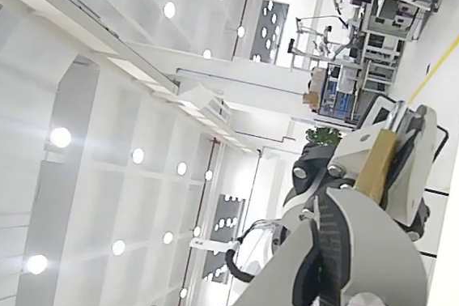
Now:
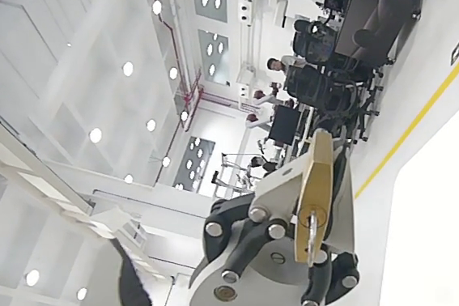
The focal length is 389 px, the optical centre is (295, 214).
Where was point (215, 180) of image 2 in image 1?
[292, 49]
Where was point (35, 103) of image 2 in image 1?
out of view
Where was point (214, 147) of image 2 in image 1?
[288, 11]
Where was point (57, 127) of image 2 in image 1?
[133, 5]
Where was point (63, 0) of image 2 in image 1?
out of view
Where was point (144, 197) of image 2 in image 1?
[224, 73]
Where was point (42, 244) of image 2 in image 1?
[139, 125]
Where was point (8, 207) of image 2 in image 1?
[103, 93]
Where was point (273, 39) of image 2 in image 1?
out of view
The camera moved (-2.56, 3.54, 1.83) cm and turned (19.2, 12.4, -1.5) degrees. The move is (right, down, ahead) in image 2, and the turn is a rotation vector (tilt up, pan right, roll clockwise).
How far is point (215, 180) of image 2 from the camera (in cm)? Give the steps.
Same point in image 1: (292, 49)
Lens distortion: small
With the camera's turn undone = (292, 49) rotated by (-19.2, -12.4, 1.5) degrees = (212, 186)
Disparity in y = 186 - 180 = 6 px, too small to triangulate
Depth by eye: about 644.8 cm
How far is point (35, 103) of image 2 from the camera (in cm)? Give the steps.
Same point in image 1: out of view, so can't triangulate
Depth by eye: about 404.3 cm
